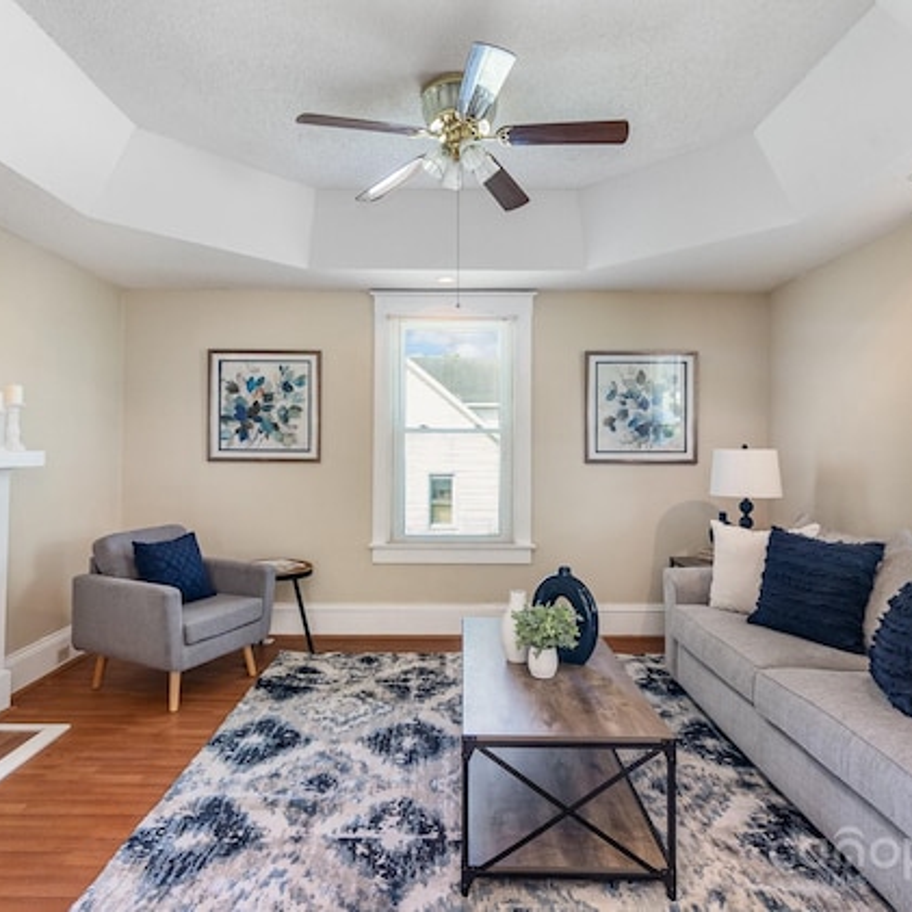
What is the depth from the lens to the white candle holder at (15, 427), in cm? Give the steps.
Edges: (14, 398), (14, 450)
Real size across the view ~ 26.8 cm
Size in pixels = 450 - 398 = 52 px
Focal length ~ 600 px
Distance from the camera = focal length * real size / size in pixels = 600 * 26.8 / 52 = 309.2 cm
